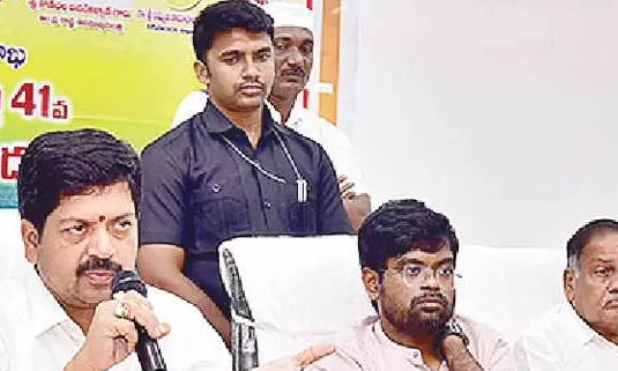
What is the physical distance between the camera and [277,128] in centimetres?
381

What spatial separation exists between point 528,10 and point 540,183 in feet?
1.80

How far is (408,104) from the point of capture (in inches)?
191

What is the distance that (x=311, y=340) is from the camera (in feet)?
10.5

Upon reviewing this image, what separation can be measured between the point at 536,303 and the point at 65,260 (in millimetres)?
1515

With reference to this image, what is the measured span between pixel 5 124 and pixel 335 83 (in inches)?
41.0

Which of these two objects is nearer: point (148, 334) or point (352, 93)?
point (148, 334)

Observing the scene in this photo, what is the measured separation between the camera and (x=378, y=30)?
476cm

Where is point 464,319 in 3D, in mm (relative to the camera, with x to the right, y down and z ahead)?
(322, 278, 3284)

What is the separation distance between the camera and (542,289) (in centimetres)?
365

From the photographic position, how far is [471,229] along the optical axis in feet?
16.4

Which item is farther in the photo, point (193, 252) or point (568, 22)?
point (568, 22)

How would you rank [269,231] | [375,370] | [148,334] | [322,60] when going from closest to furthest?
[148,334] → [375,370] → [269,231] → [322,60]

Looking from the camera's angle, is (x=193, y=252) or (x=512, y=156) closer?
(x=193, y=252)

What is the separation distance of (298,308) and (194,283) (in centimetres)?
42

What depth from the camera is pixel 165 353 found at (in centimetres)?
254

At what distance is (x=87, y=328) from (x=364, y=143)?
7.73 feet

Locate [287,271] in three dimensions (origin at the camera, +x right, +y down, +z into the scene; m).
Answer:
(-0.05, 0.18, 3.25)

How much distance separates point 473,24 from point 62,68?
1399mm

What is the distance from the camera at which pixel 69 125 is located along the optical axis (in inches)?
168

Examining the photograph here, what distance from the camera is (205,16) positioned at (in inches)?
145

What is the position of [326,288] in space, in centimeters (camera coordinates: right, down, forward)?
(4, 21, 328)

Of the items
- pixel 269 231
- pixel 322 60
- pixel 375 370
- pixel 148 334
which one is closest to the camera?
pixel 148 334
